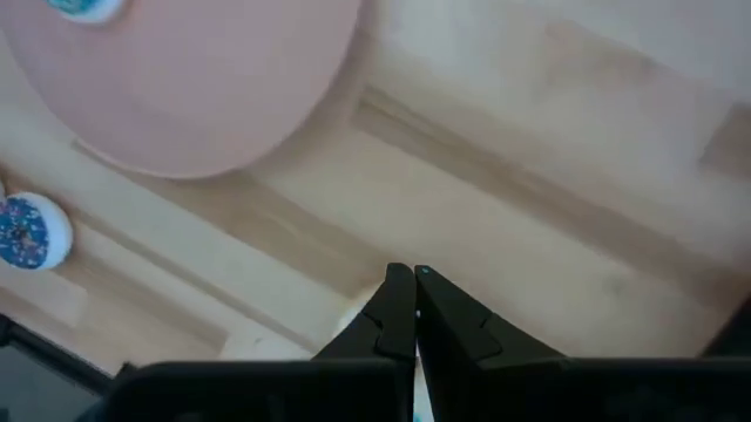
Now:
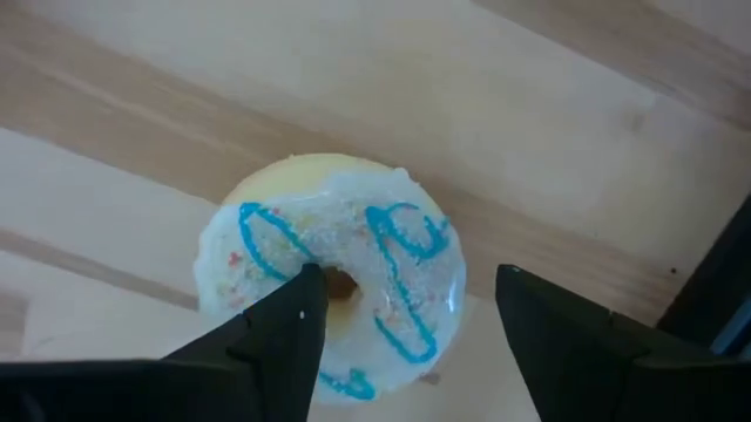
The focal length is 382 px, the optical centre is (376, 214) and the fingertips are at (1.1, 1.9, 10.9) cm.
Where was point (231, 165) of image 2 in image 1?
[356, 275]
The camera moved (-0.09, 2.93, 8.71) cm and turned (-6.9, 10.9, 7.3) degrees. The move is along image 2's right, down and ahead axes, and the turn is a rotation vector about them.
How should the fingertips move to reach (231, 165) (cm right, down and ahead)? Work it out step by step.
Match in image 1: (356, 275)
Lens distortion: small
With the camera's turn undone = (356, 275) rotated by (6.9, -10.9, -7.3) degrees = (288, 236)
Shift in y = 236 − 165 = 71 px
Pixels from centre = 236 − 214 = 22 px
Depth = (focal length × move down − pixels from centre × move ahead) ÷ shift = (382 × 2.93 − 22 × 8.71) ÷ 71 = (1119.26 − 191.62) ÷ 71 = 927.64 ÷ 71 = 13.1 cm
Right of the camera = (x − centre x) × depth ÷ focal length = (231 − 376) × 13.1 ÷ 382 = -5.0 cm
Down from the camera = (y − centre y) × depth ÷ focal length = (165 − 214) × 13.1 ÷ 382 = -1.7 cm
From the fingertips = (right, down, depth) − fingertips = (-5.0, -1.7, 13.1) − (1.1, 1.9, 10.9) = (-6.1, -3.6, 2.2) cm
Between the fingers? no
